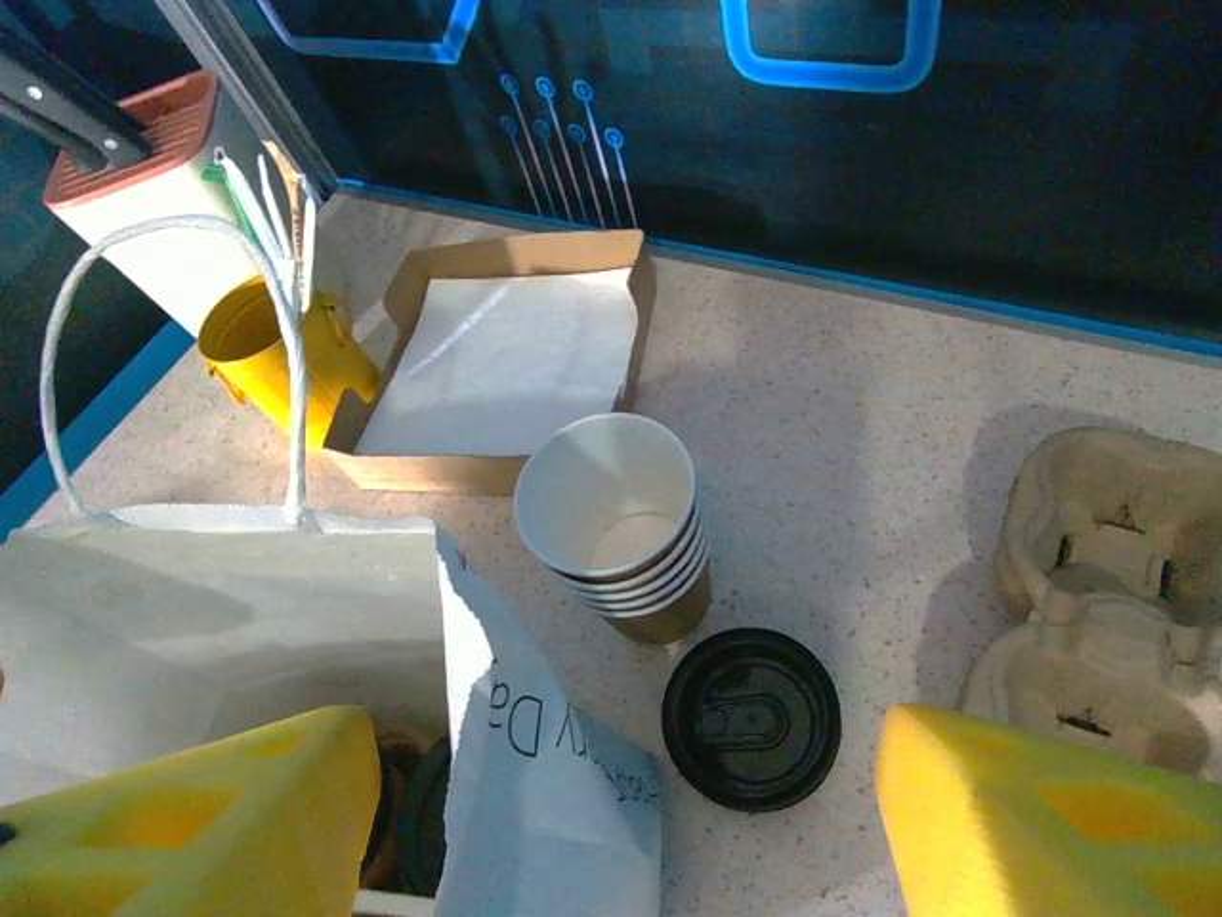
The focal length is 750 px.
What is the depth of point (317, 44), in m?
0.690
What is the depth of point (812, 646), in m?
0.430
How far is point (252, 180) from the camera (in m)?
0.537
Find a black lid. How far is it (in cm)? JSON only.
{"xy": [749, 707], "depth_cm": 39.2}
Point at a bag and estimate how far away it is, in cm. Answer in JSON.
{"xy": [167, 629], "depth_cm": 32.4}
